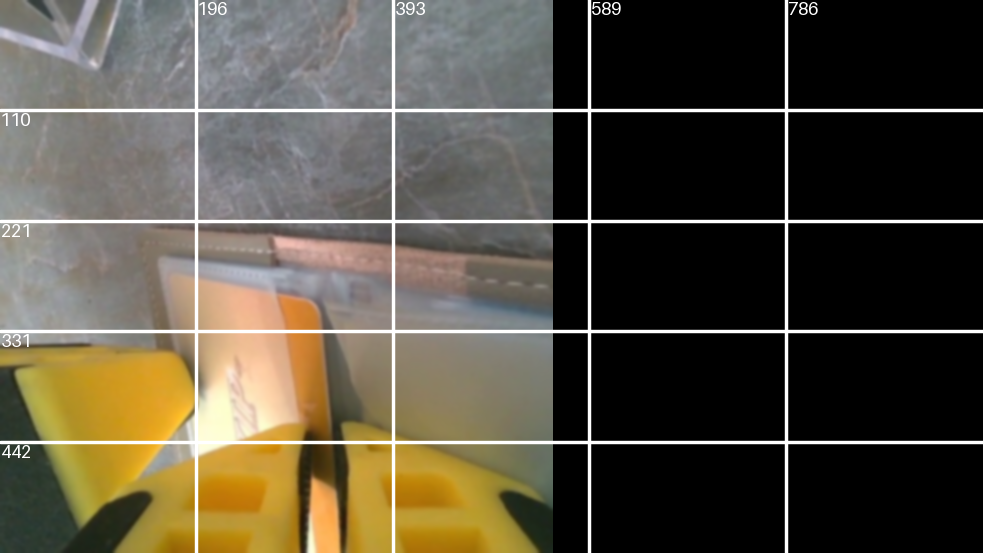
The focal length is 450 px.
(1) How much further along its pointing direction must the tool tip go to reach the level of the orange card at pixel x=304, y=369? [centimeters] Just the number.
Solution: 0.5
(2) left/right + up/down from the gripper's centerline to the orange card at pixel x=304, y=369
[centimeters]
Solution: left: 0.4; up: 1.5
